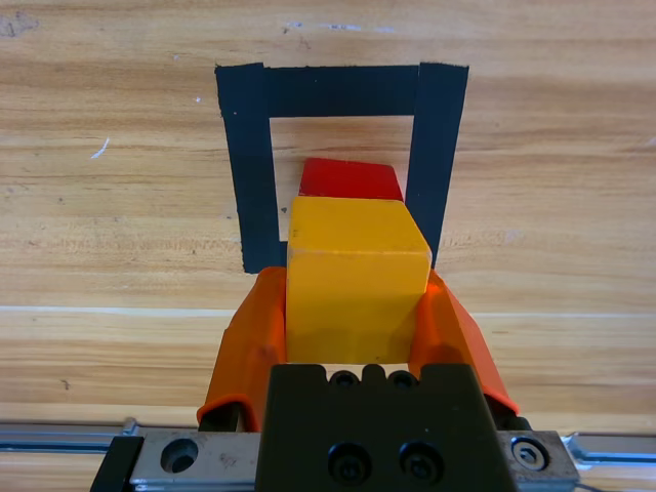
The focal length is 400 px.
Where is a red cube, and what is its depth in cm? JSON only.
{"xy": [350, 179], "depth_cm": 17.1}
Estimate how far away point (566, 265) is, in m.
0.211
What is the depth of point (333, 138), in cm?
17.8
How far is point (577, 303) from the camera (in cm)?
22.5
